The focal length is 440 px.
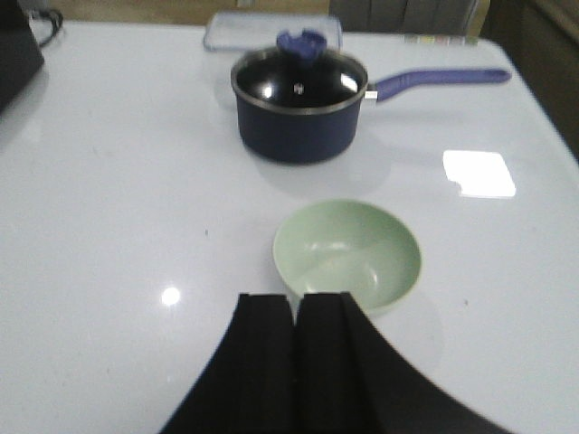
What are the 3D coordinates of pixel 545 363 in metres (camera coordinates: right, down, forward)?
(0.228, 0.138, 0.395)

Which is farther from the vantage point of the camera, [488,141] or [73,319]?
[488,141]

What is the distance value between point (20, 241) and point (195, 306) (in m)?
0.208

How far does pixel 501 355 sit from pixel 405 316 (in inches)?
3.41

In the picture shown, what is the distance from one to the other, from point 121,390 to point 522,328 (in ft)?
1.182

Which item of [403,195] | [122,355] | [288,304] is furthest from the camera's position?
[403,195]

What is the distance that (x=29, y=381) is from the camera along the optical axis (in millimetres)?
371

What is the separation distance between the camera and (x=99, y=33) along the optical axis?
0.813 m

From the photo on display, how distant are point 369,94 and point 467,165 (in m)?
0.158

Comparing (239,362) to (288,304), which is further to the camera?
(288,304)

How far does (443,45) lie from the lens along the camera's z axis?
0.823m

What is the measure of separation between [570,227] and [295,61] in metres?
0.369

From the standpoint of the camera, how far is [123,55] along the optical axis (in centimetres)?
75.8

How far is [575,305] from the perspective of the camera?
1.440 feet

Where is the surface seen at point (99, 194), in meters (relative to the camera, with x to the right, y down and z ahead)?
(-0.219, -0.014, 0.526)

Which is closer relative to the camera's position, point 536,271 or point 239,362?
point 239,362

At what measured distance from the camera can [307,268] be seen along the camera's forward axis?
0.456 metres

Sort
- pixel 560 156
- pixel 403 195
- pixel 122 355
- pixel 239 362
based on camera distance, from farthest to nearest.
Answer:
pixel 560 156 > pixel 403 195 > pixel 122 355 > pixel 239 362

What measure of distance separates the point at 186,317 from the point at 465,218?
32.7 centimetres

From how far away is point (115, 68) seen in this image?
0.727 metres

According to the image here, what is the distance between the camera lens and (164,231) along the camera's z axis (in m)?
0.490

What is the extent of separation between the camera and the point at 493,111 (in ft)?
2.200

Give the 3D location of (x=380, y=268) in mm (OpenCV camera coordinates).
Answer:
(95, 62, 450)
